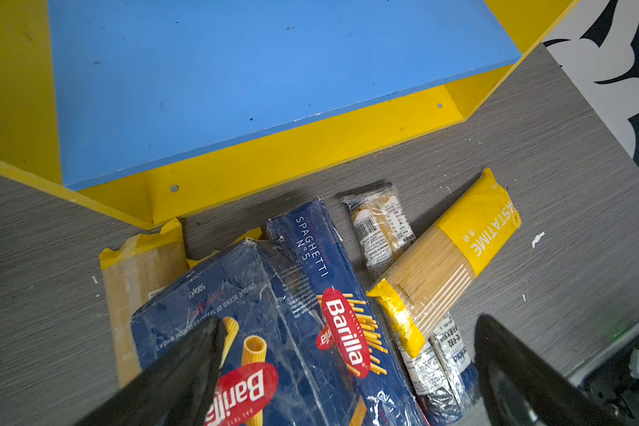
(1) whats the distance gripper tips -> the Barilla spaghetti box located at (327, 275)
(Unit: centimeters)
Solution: Roughly 19 cm.
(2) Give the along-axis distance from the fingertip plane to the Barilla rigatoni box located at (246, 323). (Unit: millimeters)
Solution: 86 mm.
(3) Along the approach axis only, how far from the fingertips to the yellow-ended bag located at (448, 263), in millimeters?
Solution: Around 186 mm forward.
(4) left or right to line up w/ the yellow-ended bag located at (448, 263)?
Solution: Hmm, right.
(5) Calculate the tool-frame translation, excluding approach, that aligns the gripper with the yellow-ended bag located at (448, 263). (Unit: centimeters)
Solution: Aligning the claw with the yellow-ended bag located at (448, 263) in the end effector's frame takes 13 cm to the right and 14 cm down.
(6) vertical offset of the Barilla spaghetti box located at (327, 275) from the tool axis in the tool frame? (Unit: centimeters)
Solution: Go 12 cm down.
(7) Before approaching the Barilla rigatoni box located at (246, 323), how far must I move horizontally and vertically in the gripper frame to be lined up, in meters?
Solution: The gripper should go 0.08 m to the left and 0.11 m down.
